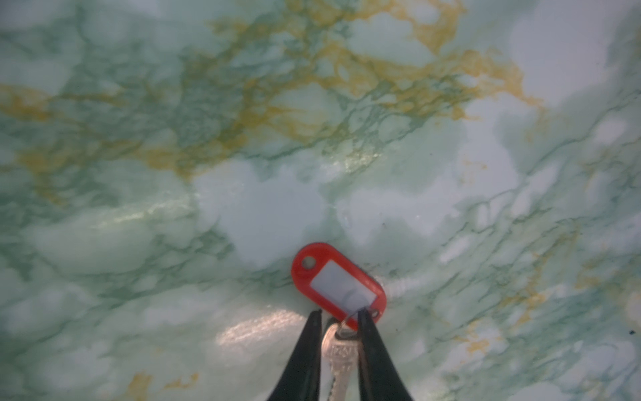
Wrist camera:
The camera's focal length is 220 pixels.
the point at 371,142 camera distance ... 88 mm
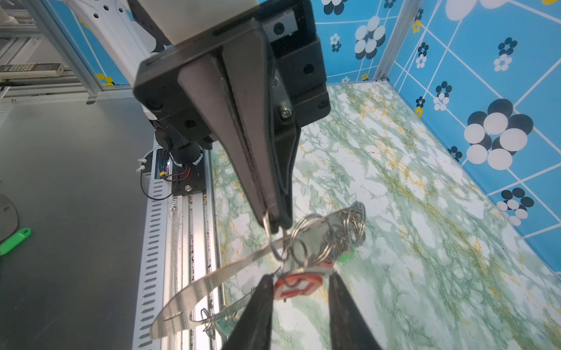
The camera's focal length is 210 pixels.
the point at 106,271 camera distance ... 410 mm
